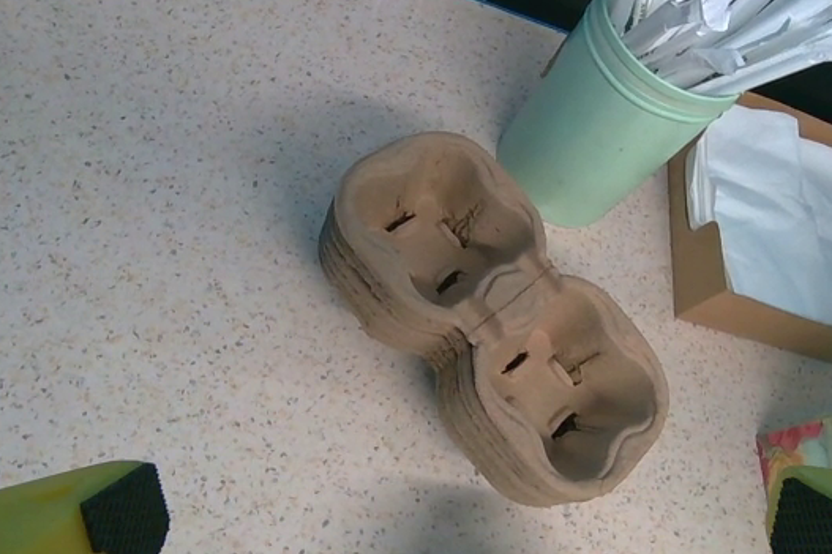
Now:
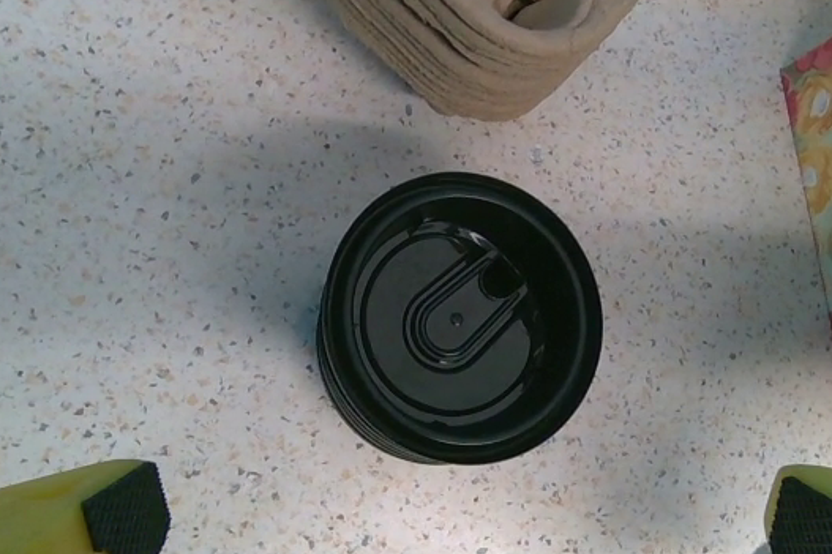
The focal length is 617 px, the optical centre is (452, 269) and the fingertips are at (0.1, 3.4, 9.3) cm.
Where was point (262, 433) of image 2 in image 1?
out of view
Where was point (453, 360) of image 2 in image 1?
out of view
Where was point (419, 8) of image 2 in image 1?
[503, 455]
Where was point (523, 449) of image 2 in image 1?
out of view
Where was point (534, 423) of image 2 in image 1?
out of view
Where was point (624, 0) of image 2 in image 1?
[637, 455]
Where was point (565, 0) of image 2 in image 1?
[598, 449]
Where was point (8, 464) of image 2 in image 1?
out of view
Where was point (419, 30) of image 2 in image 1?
[499, 462]
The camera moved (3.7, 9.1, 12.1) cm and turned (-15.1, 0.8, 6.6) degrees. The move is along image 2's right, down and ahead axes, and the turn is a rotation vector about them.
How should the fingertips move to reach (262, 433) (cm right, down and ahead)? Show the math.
Same point in image 1: out of view, so can't triangulate
Depth by eye ≈ 22.9 cm
Right of the camera = (x − centre x) × depth ÷ focal length = (262 − 452) × 22.9 ÷ 617 = -7.1 cm
Down from the camera = (y − centre y) × depth ÷ focal length = (433 − 269) × 22.9 ÷ 617 = 6.1 cm
From the fingertips = (right, down, depth) − fingertips = (-7.1, 6.1, 22.9) − (0.1, 3.4, 9.3) = (-7.2, 2.7, 13.6) cm
Between the fingers? no
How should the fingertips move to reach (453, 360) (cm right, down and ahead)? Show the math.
Same point in image 1: out of view, so can't triangulate
Depth by eye ≈ 20.1 cm
Right of the camera = (x − centre x) × depth ÷ focal length = (453 − 452) × 20.1 ÷ 617 = 0.0 cm
Down from the camera = (y − centre y) × depth ÷ focal length = (360 − 269) × 20.1 ÷ 617 = 3.0 cm
From the fingertips = (right, down, depth) − fingertips = (0.0, 3.0, 20.1) − (0.1, 3.4, 9.3) = (-0.1, -0.4, 10.8) cm
Between the fingers? no
